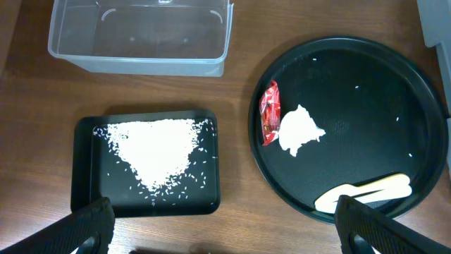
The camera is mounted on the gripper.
<question>Which is shorter in length in real life, the black tray at (101, 178) or the red snack wrapper?</question>
<answer>The red snack wrapper.</answer>
<question>Pretend the robot grabs the black tray at (101, 178) and brings it to the red snack wrapper. Does the gripper carry it left or right in the frame?</question>
<answer>Right.</answer>
<question>Compared with the black tray at (101, 178), is the red snack wrapper down or up in the picture?</question>
<answer>Up.</answer>
